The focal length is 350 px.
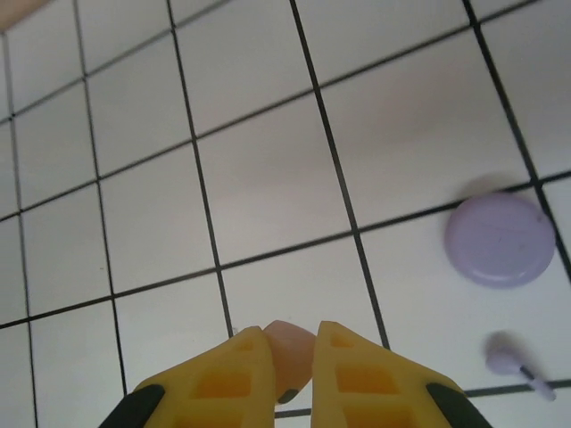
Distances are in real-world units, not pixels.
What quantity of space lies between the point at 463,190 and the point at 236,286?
0.155 meters

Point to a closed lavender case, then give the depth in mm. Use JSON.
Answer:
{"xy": [500, 240], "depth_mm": 172}

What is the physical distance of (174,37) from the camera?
28.7 cm

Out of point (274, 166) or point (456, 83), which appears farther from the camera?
point (274, 166)

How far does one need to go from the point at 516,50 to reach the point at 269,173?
0.161 metres

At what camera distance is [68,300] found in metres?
0.297

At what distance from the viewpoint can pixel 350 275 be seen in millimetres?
216

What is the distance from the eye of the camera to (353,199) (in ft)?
0.723

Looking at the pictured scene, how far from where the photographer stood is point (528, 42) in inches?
7.69

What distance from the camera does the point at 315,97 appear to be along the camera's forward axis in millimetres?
237

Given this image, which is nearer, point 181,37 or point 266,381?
point 266,381

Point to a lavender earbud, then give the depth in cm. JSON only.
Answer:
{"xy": [513, 361], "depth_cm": 17.2}

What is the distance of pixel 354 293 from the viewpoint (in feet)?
0.702

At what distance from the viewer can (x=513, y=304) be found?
184 millimetres

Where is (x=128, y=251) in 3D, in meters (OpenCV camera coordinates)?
(-0.124, 0.027, 0.279)

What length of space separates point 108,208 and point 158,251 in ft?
0.211

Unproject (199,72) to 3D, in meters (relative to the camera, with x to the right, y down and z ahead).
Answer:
(-0.067, -0.113, 0.273)

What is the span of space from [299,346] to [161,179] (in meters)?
0.225

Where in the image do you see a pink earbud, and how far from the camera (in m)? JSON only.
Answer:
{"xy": [290, 349], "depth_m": 0.083}

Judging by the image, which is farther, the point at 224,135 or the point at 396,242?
the point at 224,135
